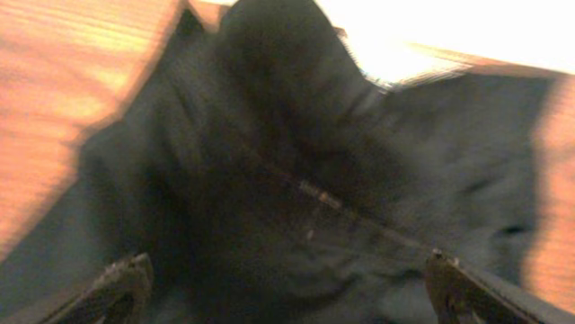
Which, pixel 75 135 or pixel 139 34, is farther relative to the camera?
pixel 139 34

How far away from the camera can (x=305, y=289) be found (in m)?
0.19

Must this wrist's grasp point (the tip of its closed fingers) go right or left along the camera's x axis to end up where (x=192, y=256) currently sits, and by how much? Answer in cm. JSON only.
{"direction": "left", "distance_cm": 6.2}

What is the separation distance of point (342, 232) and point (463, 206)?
0.327 feet

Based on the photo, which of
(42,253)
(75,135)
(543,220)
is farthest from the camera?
(543,220)

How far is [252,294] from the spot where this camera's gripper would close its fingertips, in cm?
10.4

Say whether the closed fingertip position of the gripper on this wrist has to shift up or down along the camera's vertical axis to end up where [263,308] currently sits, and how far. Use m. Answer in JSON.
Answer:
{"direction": "down", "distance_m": 0.057}

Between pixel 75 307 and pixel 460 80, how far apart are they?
306 mm

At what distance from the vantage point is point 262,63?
0.771 ft

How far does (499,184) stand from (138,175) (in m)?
0.28

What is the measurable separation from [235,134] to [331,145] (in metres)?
0.07

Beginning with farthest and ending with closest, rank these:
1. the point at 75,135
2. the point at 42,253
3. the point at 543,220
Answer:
1. the point at 543,220
2. the point at 75,135
3. the point at 42,253

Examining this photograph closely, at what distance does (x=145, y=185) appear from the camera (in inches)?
7.72

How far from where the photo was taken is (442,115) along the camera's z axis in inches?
9.84

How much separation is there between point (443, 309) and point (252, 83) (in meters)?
0.20

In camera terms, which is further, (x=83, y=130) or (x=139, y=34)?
(x=139, y=34)

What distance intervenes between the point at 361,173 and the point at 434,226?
0.216ft

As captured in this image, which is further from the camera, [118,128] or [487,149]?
[487,149]

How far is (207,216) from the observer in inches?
7.79

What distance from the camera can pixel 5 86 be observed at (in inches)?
8.23

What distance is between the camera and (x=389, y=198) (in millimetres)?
218

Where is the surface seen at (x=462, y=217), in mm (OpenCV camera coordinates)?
(131, 42, 221)

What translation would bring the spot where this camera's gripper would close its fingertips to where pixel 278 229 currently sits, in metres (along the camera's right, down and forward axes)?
(-0.007, 0.012, 0.106)

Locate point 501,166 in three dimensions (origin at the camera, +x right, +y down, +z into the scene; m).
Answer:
(0.176, 0.003, 0.241)

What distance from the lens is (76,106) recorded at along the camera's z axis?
0.692 ft

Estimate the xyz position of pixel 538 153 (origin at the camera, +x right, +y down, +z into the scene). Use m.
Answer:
(0.215, -0.008, 0.250)

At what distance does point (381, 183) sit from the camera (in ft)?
0.73
